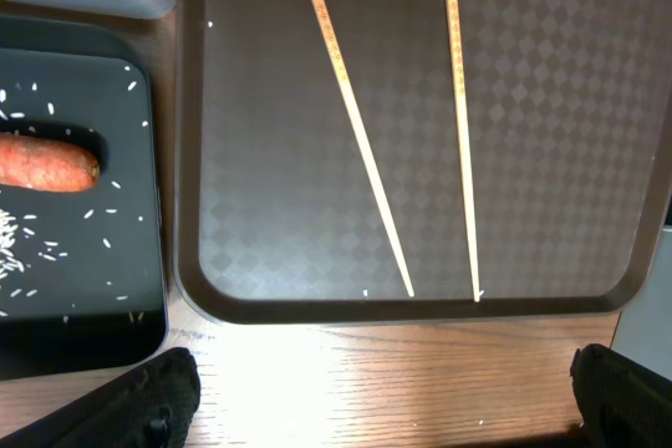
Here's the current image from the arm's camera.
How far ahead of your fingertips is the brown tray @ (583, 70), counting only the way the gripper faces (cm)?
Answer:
The brown tray @ (583, 70) is 28.1 cm ahead.
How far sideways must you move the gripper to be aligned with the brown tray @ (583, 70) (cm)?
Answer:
Close to 16.4 cm right.
